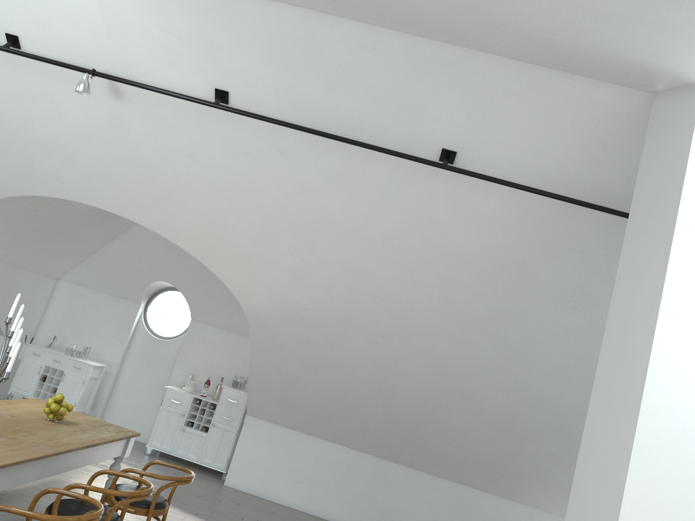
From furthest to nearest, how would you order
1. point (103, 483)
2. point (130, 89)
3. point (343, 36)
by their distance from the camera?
1. point (103, 483)
2. point (130, 89)
3. point (343, 36)

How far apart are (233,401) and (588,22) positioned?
6.84 meters

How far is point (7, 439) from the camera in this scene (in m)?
3.80

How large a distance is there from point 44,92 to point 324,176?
2.64 metres

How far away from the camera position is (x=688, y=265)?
9.95ft

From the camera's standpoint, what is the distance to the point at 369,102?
4593 mm

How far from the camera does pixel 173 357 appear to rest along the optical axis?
353 inches

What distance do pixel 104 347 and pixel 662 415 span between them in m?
7.94

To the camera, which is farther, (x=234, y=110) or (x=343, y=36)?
(x=234, y=110)

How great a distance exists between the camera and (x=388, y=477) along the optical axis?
25.1ft

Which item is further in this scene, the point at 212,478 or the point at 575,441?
the point at 212,478

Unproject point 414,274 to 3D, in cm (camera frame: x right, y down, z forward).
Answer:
(62, 30, 558)

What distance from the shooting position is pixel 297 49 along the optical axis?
4476 millimetres

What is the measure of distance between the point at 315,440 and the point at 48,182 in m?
4.46

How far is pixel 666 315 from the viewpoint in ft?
9.79

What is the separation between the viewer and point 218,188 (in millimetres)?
5544

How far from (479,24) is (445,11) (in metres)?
0.22

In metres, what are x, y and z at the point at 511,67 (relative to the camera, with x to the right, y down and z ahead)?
(1.13, -1.21, 4.14)

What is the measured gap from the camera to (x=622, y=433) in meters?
3.01

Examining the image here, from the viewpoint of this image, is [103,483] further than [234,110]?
Yes

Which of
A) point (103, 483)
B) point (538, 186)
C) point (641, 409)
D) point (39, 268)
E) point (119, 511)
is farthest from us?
point (39, 268)

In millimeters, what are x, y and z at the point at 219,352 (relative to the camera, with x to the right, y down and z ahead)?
(-1876, 1614, 8824)

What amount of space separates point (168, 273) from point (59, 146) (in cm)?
312
